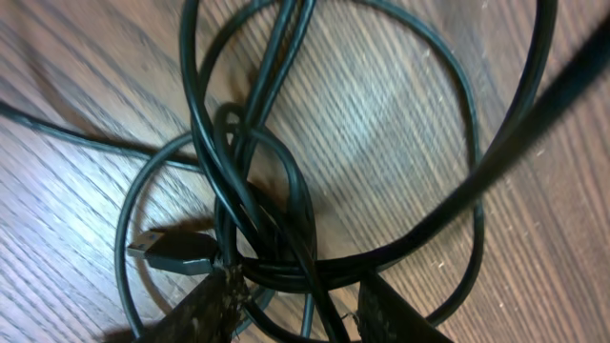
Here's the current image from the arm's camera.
Prompt: I'd like the distance from the camera to pixel x=100, y=39. I need it in cm. Number only.
Response: 11.9

Prompt: I'd like the distance from the camera to pixel x=120, y=62. I need it in cm. Number only.
Response: 12.1

Prompt: I'd like the distance from the camera to the USB plug near x=172, y=251. I need it in cm. Number only.
Response: 12.6

Prompt: I'd like the distance from the camera to pixel x=484, y=70. I need it in cm. Number only.
Response: 13.5

Prompt: I'd like the distance from the camera to pixel x=560, y=315. I need it in cm. Number only.
Response: 16.6

